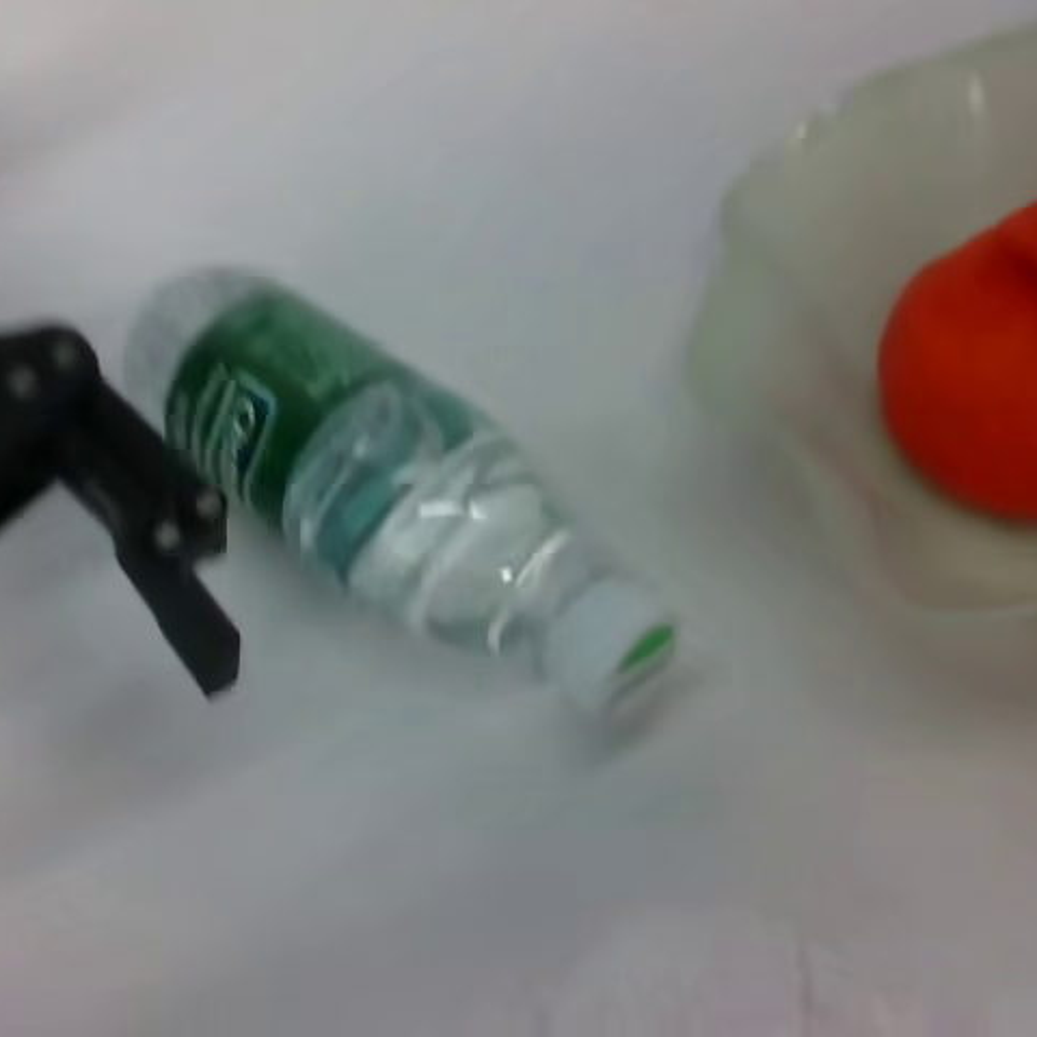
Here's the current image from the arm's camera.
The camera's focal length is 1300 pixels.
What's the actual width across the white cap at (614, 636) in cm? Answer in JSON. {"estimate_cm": 3.1}
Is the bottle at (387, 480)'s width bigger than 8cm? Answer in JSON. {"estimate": false}
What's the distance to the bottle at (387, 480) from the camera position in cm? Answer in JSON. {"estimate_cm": 31.7}
